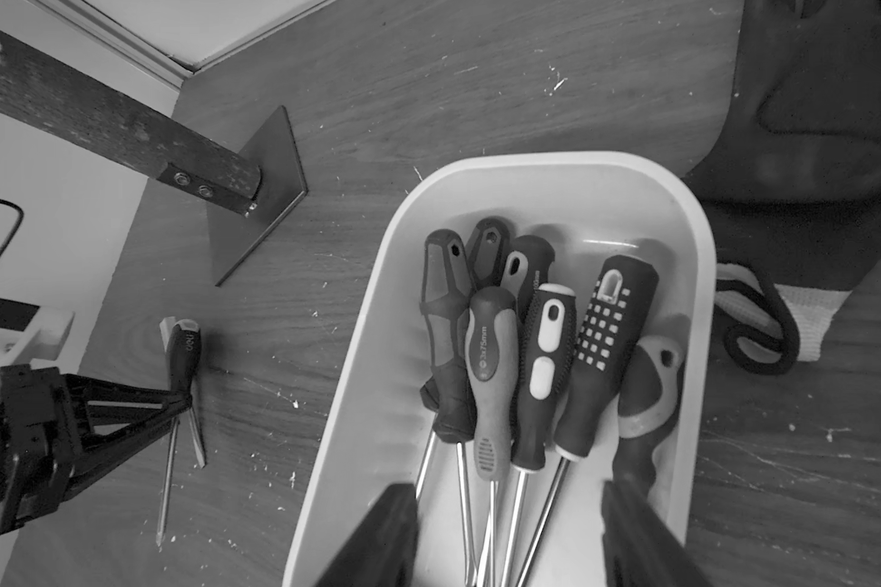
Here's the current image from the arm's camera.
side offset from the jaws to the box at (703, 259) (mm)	right: 71
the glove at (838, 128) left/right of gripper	right
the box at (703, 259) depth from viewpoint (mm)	149
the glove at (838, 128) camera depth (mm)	184
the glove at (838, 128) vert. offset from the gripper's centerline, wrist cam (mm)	up: 61
